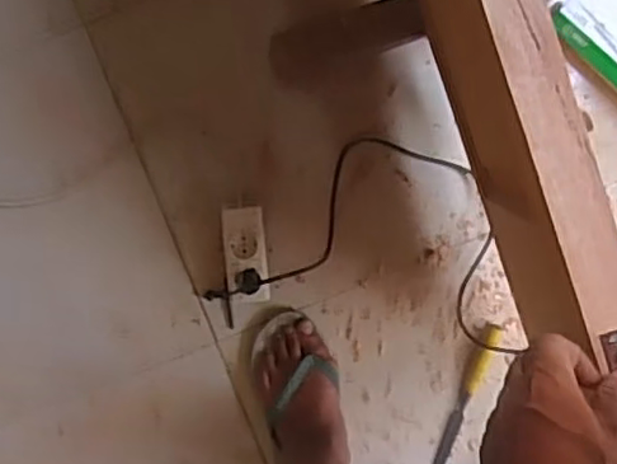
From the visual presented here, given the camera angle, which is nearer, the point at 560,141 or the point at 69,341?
the point at 560,141

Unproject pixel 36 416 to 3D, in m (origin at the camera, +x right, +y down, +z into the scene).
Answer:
(-0.409, 0.277, 1.156)

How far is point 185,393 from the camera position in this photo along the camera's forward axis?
45.93 inches

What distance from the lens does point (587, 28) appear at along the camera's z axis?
1.12 meters

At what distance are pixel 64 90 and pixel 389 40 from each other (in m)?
0.47

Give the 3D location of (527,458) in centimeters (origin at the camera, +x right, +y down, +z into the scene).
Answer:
(12.4, 12.9, 44.3)

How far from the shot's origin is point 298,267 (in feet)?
3.69

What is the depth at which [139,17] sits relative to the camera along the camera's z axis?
112.7 centimetres

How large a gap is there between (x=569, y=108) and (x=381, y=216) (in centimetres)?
65.8

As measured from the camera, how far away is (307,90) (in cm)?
110.2

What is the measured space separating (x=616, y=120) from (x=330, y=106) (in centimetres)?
42.9

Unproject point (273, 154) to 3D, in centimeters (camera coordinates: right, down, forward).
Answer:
(-5.0, -10.9, 111.0)

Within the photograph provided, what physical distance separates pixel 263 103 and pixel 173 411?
47.7 cm

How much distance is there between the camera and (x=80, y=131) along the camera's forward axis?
1.14 m

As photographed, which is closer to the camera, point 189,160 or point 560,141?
point 560,141

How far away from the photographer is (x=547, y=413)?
1.467 ft

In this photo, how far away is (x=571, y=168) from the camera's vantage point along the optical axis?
494 millimetres

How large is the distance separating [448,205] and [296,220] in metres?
0.23

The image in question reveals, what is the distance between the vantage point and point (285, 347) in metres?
1.13

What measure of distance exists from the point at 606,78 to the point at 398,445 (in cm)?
61.8
